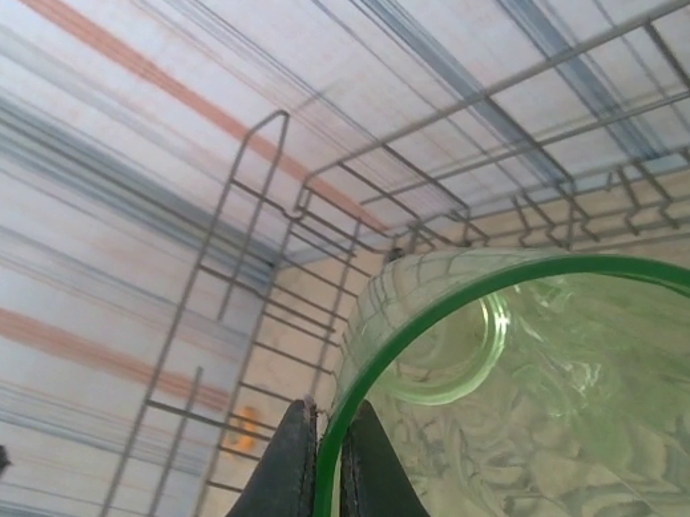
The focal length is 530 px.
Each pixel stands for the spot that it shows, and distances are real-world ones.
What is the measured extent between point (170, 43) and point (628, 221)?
1.467 ft

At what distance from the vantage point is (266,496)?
0.063m

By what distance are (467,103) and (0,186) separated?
25.98 inches

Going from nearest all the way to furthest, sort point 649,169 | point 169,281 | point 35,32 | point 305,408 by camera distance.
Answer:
point 305,408 → point 649,169 → point 35,32 → point 169,281

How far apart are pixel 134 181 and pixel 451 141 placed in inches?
20.32

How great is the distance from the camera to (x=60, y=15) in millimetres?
512

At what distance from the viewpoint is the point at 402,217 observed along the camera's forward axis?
68.5 cm

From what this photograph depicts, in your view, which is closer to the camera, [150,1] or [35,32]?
[150,1]

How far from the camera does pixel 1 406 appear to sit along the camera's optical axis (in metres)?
0.691

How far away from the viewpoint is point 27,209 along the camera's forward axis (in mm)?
738

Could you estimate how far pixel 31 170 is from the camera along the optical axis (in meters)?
0.746

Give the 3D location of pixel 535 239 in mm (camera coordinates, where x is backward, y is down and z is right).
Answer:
(-497, -18, 177)

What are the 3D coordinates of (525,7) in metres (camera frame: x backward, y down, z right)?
(-0.372, -0.178, 0.128)

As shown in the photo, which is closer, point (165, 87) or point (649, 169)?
point (649, 169)

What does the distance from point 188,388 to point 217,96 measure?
500 mm

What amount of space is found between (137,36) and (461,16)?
32.1 cm

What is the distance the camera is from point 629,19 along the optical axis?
14.15 inches

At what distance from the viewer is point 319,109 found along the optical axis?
538 mm

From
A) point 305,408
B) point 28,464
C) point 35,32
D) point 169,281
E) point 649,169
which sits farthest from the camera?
point 169,281

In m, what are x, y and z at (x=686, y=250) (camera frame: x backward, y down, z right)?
(-0.387, -0.006, 0.247)

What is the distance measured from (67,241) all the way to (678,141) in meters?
0.769

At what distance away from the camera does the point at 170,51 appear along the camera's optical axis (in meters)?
0.519
